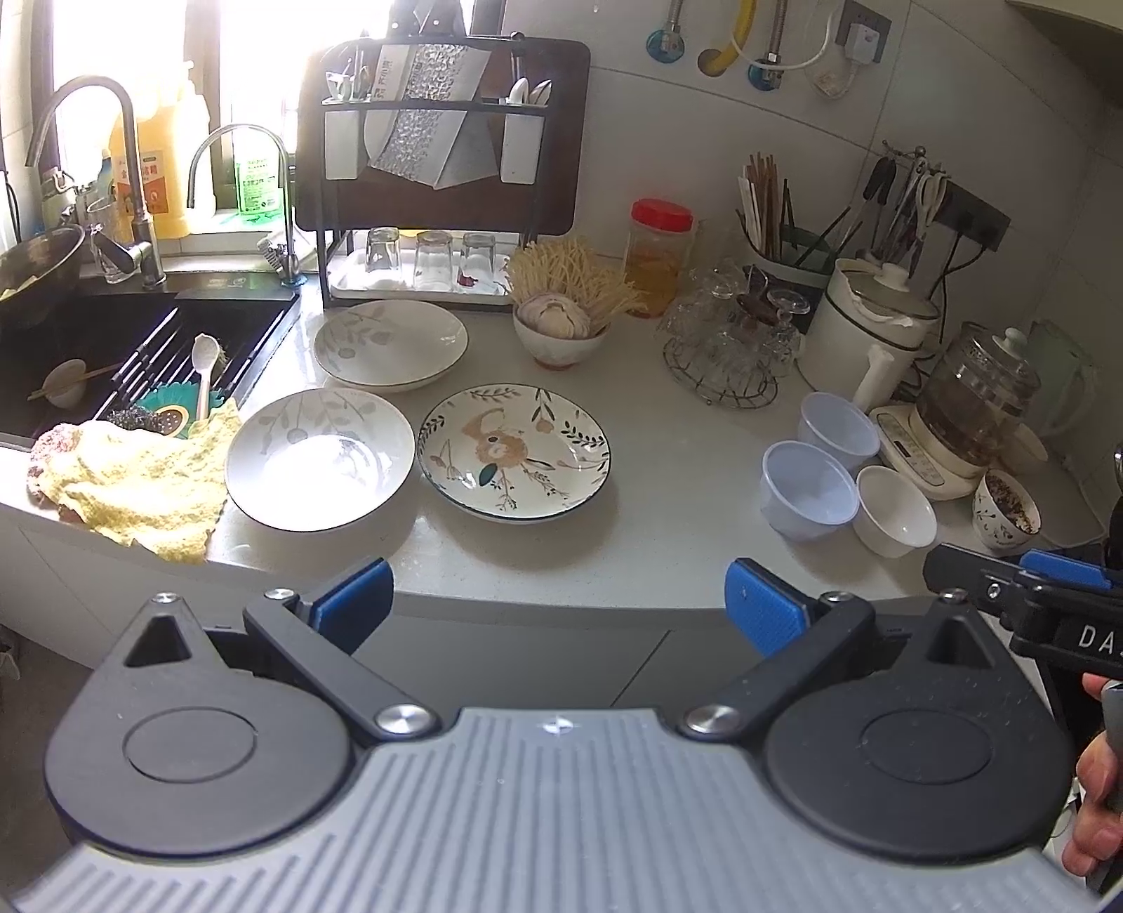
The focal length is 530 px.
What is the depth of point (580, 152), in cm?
67.1
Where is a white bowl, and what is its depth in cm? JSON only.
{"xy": [906, 515], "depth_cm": 53.0}
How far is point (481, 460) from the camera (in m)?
0.508
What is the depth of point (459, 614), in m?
0.419
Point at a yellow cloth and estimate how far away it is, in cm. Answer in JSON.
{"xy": [149, 489], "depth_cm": 40.2}
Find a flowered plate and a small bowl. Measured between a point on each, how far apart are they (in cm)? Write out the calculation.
Flowered plate: pixel (509, 451), depth: about 52.3 cm
Small bowl: pixel (797, 486), depth: about 55.8 cm
Difference across the image: about 32.4 cm
Depth difference = 55.8 - 52.3 = 3.5 cm
Straight-line distance = sqrt(difference across the image^2 + depth difference^2) = sqrt(32.4^2 + 3.5^2) = 32.6 cm
